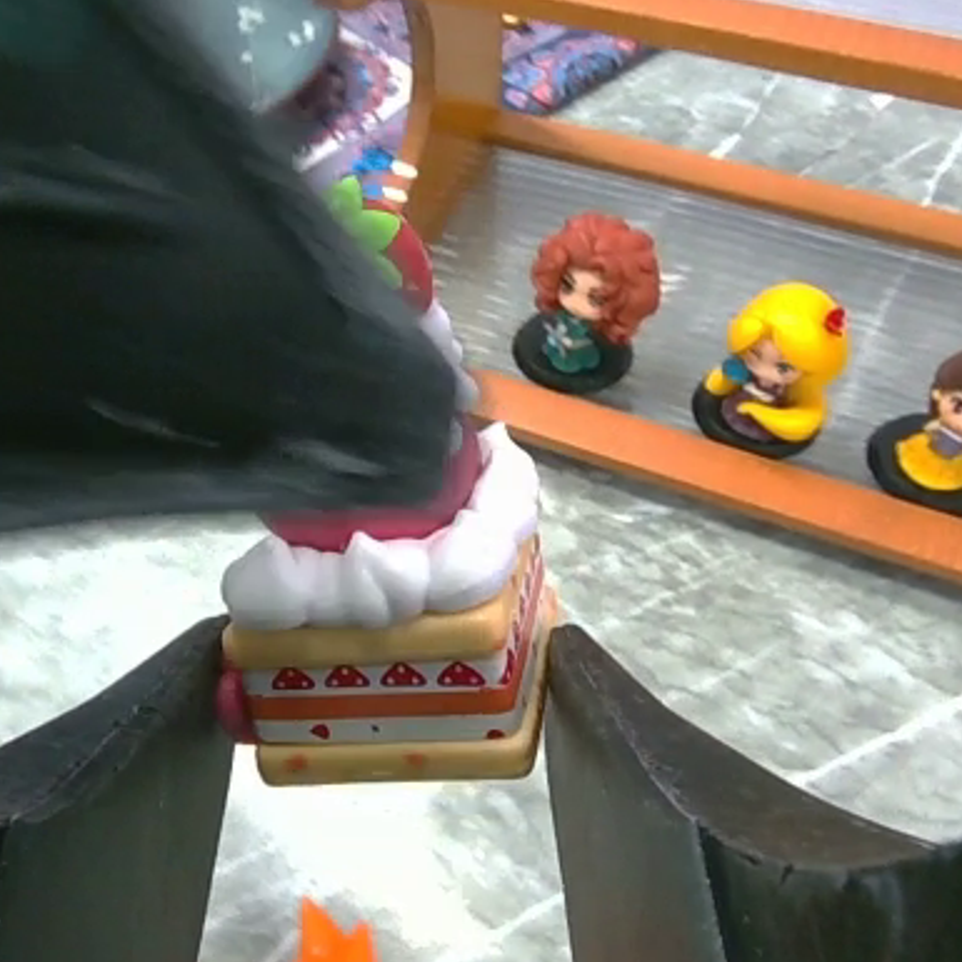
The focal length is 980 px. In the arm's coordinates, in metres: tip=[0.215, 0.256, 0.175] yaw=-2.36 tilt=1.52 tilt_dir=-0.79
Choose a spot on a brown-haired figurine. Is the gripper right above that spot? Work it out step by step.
Brown-haired figurine: pixel (933, 461)
Where the gripper would land: (440, 933)
Gap right in the image ≈ 0.171 m
Gap up in the image ≈ 0.143 m
Image right, in the arm's axes = (cos(yaw), sin(yaw)) = (cos(-2.36), sin(-2.36)) = (-0.710, -0.704)
Image up, in the arm's axes = (-sin(yaw), cos(yaw)) = (0.704, -0.710)
Move = gap right · image right + gap up · image up = 0.171 · (-0.710, -0.704) + 0.143 · (0.704, -0.710) = (-0.021, -0.222) m
Goal = tip + move = (0.215, 0.256) + (-0.021, -0.222) = (0.194, 0.034) m
Length of the move = √((-0.021)² + (-0.222)²) = 0.223 m
Lined up (within 0.02 m)? 0.223 ≥ 0.02, so no
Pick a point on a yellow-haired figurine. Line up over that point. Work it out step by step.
Yellow-haired figurine: pixel (760, 403)
Where the gripper would land: (440, 933)
Gap right in the image ≈ 0.115 m
Gap up in the image ≈ 0.164 m
Image right, in the arm's axes = (cos(yaw), sin(yaw)) = (cos(-2.36), sin(-2.36)) = (-0.710, -0.704)
Image up, in the arm's axes = (-sin(yaw), cos(yaw)) = (0.704, -0.710)
Move = gap right · image right + gap up · image up = 0.115 · (-0.710, -0.704) + 0.164 · (0.704, -0.710) = (0.034, -0.197) m
Goal = tip + move = (0.215, 0.256) + (0.034, -0.197) = (0.249, 0.059) m
Length of the move = √(0.034² + (-0.197)²) = 0.200 m
Lined up before the move (within 0.02 m)? 0.200 ≥ 0.02, so no
